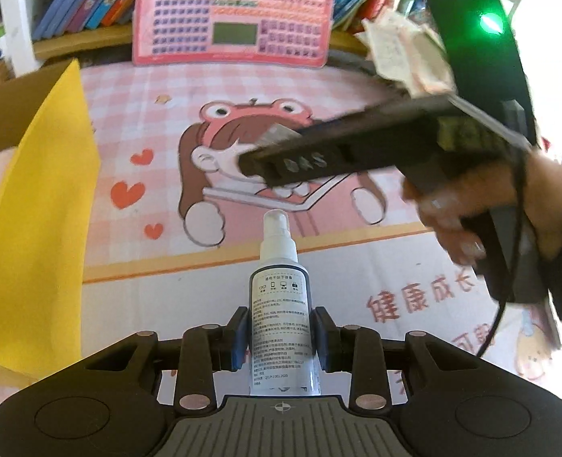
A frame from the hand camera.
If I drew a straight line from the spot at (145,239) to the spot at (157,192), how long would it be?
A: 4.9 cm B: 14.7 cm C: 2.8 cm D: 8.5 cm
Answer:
A: 4.9 cm
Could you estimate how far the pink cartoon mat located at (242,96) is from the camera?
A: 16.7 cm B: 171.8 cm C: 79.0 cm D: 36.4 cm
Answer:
D: 36.4 cm
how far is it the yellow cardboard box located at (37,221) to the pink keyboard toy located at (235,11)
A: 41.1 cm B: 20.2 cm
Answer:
A: 41.1 cm
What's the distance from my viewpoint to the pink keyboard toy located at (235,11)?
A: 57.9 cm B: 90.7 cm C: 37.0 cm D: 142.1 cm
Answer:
C: 37.0 cm
